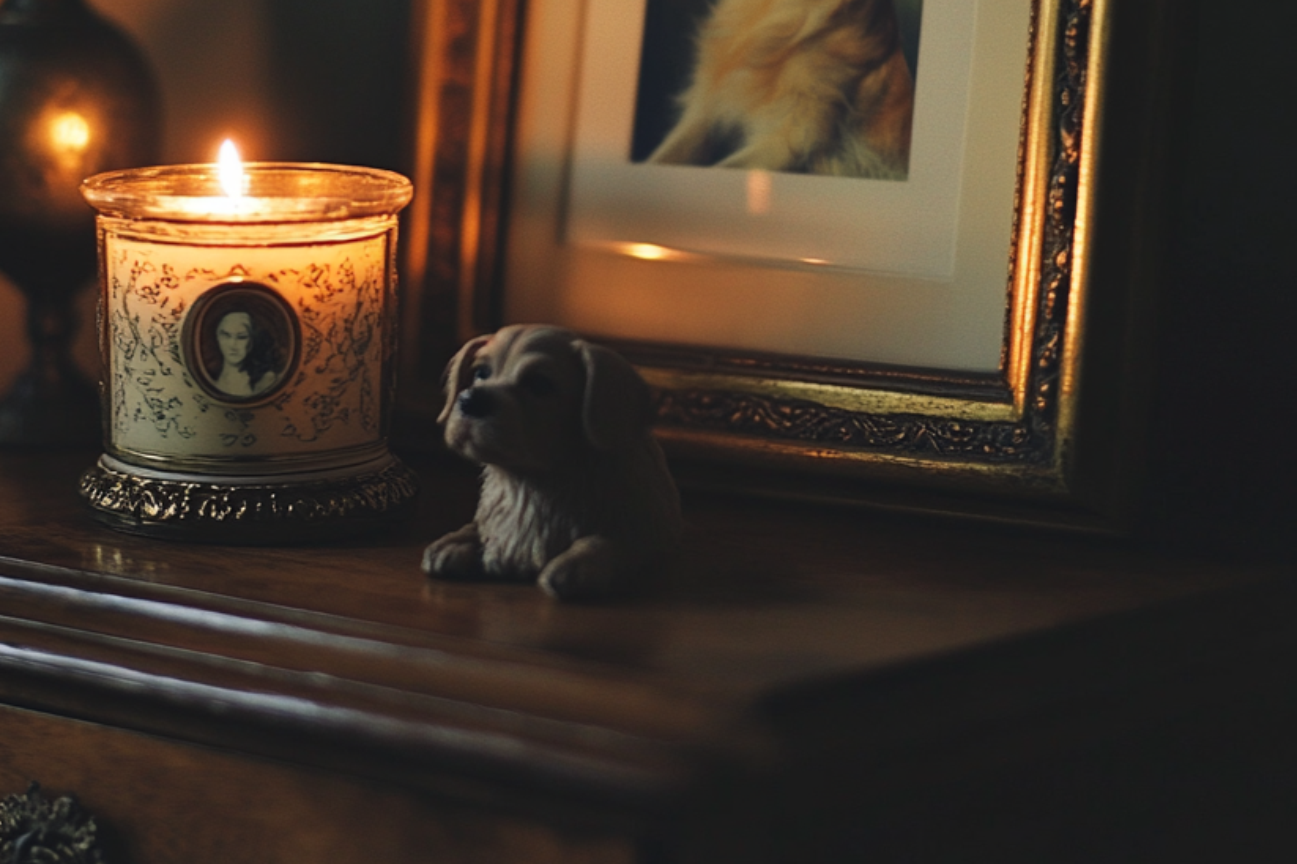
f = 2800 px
1. How wide must the gripper open to fit around the ceramic puppy statue at [555, 467]? (Unit: centimeters)
6.5
2. How wide must the gripper open to fit around the lit candle at [246, 349]? (Unit: centimeters)
7.7
3. depth from camera for the brass vase at [41, 152]
(Unit: centimeters)
84.2
4. The lit candle at [246, 349] is how far from the camera? (Unit: centimeters)
73.9
5. What's the z-distance of the ceramic puppy statue at [555, 467] from the camera? (Unit: centimeters)
70.8
6. What is the distance between the lit candle at [246, 349] and the brass vase at [41, 152], measured point to point? (Unit: centimeters)
13.6
